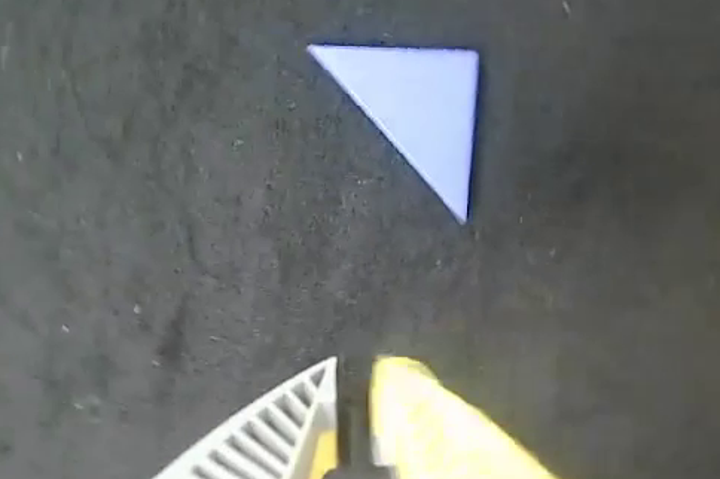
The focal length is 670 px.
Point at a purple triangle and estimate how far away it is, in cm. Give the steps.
Location: (420, 109)
Edges: (384, 136), (478, 53)
Size in pixels = sqrt((478 - 384)^2 + (136 - 53)^2) = 125 px
Real size: about 3.6 cm
Distance from the camera = focal length * real size / size in pixels = 670 * 3.6 / 125 = 19.3 cm
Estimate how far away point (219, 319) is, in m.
0.220
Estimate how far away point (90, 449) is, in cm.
23.3
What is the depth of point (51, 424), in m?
0.231
